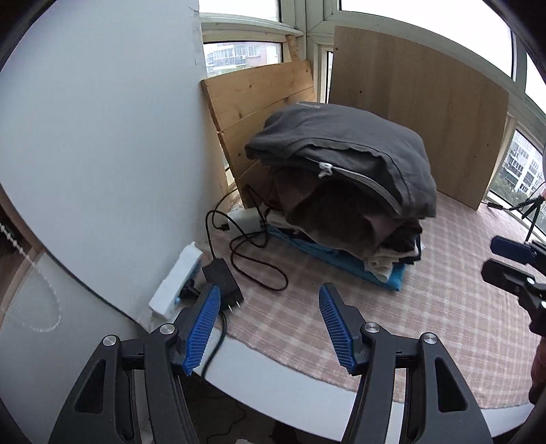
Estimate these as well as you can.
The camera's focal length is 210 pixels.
nearer of the dark grey zipped garment at (341, 143) and the surface at (342, 281) ... dark grey zipped garment at (341, 143)
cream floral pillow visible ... No.
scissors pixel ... Not visible.
the pink-and-white checked cloth at (443, 307) z distance from camera (centimeters) ... 25.7
